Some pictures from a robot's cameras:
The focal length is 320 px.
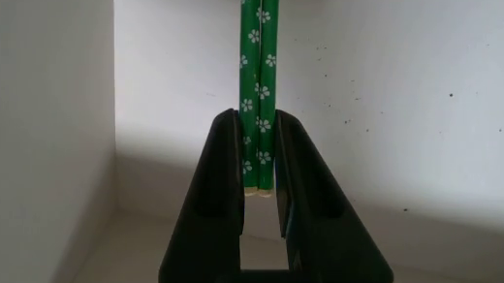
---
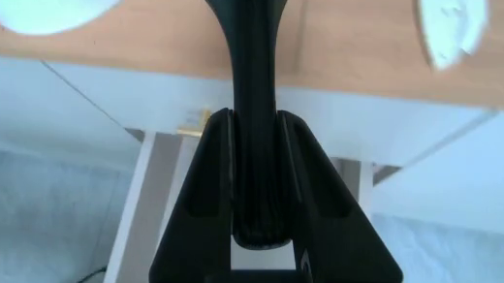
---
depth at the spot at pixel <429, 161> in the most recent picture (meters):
0.385
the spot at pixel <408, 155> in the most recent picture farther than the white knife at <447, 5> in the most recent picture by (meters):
0.153
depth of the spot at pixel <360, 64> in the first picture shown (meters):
0.197
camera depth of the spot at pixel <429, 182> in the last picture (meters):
0.473
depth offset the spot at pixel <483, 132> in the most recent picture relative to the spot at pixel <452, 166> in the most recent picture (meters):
-0.100
